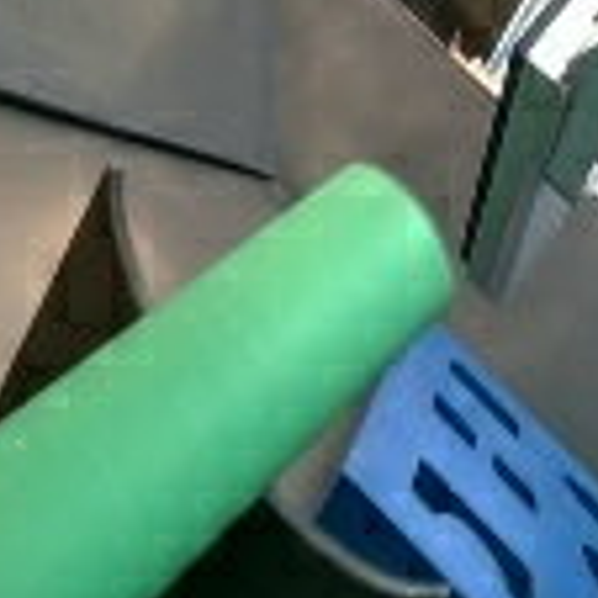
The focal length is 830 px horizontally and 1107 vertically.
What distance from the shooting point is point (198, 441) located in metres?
0.175

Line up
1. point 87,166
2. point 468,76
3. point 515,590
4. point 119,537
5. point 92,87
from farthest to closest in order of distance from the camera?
1. point 468,76
2. point 92,87
3. point 87,166
4. point 515,590
5. point 119,537

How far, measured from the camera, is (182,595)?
21.4 centimetres

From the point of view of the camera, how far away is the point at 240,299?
193 mm

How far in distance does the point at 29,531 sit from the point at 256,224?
1.360 feet

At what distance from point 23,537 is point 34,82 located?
1.024ft

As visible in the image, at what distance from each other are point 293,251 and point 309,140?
46.9 centimetres

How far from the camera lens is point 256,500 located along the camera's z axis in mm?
204

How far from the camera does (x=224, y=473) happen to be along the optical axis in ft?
0.583

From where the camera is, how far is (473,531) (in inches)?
12.49

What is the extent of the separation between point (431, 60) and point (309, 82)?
0.328 feet

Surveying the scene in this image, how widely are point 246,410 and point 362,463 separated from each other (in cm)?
10.5

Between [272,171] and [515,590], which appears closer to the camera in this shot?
[515,590]

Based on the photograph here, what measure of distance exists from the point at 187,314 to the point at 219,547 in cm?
4.8

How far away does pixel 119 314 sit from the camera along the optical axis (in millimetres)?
222

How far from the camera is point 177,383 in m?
0.178

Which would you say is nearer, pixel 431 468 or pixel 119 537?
pixel 119 537

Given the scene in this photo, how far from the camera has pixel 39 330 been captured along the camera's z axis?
235 mm

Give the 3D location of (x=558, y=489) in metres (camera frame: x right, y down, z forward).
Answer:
(0.125, 0.068, 0.412)

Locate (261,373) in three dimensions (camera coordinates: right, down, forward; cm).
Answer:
(-0.8, 1.2, 18.6)

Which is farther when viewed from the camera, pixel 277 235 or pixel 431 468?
pixel 431 468

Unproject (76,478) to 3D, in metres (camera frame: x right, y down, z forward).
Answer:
(-0.044, 0.026, 0.163)

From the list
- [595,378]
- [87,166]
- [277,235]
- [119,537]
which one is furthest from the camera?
[595,378]
